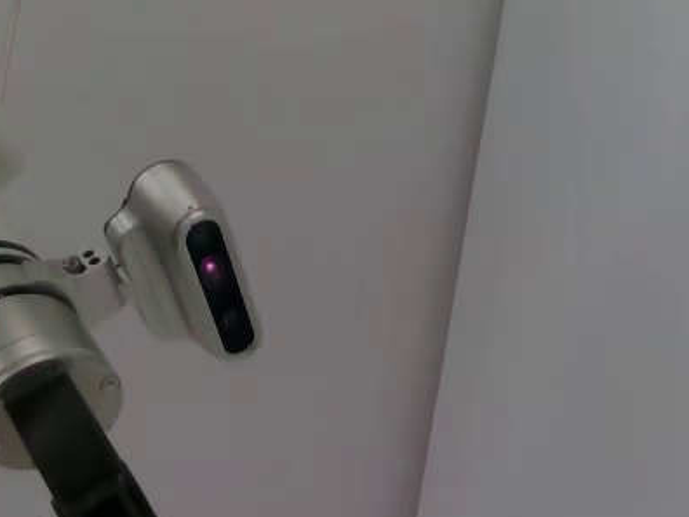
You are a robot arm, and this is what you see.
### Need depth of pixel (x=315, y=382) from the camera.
roughly 84.0 cm

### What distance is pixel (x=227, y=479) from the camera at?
roughly 81.3 cm

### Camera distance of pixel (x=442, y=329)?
roughly 88.3 cm

